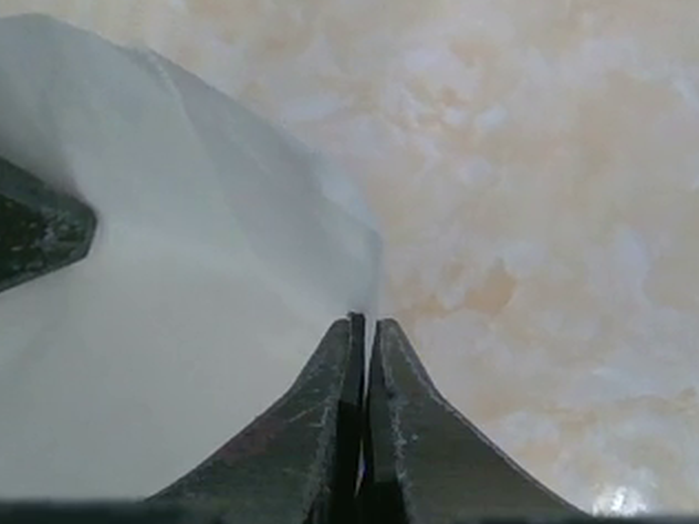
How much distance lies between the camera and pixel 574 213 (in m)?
0.318

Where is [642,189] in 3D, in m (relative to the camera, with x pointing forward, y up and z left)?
(0.317, 0.027, -0.109)

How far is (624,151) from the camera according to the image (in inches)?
12.60

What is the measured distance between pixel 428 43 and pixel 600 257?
0.105m

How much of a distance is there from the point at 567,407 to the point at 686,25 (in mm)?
155

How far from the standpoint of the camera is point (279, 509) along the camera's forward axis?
0.074 meters

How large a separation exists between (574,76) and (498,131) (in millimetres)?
37

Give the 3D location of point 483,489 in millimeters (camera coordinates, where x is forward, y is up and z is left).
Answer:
(79, -20, -12)

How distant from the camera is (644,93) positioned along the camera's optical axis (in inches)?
12.73

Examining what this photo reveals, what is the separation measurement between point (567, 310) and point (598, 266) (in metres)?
0.020

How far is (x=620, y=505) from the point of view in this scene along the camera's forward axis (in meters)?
0.300

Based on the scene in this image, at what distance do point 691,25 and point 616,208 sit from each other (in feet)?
0.264

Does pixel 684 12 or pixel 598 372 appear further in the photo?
pixel 684 12

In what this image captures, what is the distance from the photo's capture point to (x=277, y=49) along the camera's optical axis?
1.101 feet

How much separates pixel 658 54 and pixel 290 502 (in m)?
0.297

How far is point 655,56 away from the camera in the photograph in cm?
32.5

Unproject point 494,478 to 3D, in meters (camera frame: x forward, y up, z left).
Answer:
(0.082, -0.020, -0.014)

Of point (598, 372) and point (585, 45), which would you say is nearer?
point (598, 372)

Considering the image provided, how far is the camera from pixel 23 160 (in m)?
0.177

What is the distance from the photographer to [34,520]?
0.035 m
